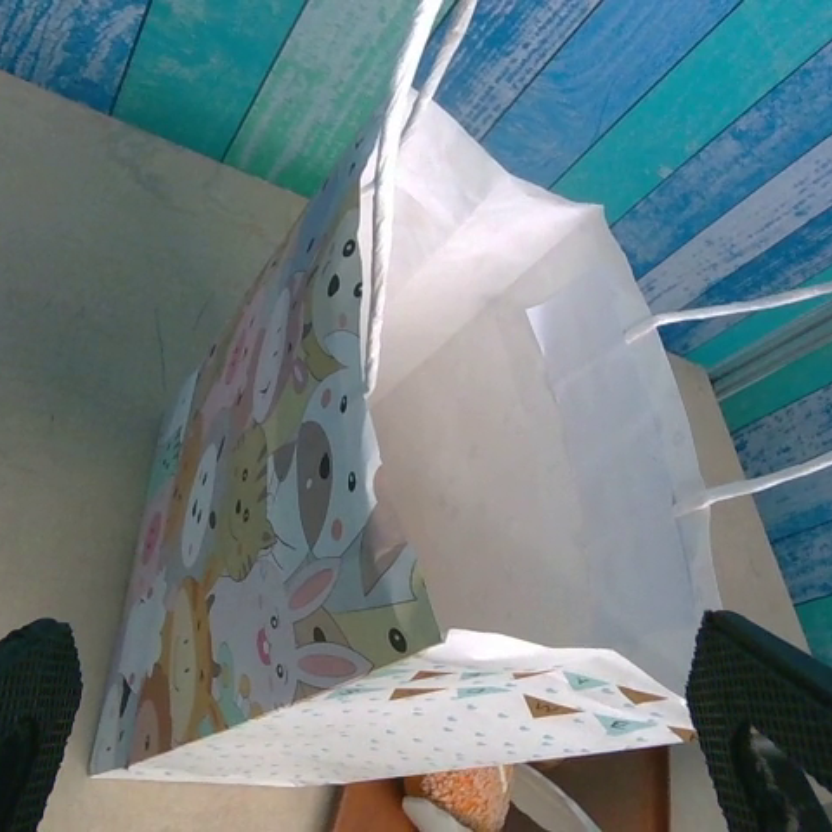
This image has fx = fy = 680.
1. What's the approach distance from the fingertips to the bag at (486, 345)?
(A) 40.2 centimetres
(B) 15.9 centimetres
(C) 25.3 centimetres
C
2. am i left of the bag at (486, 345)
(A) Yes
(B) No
A
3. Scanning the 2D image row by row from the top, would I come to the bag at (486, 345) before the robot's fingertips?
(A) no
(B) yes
B
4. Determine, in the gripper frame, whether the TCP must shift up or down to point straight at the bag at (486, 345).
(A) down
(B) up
A
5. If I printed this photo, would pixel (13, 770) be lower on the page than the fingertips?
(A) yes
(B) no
A
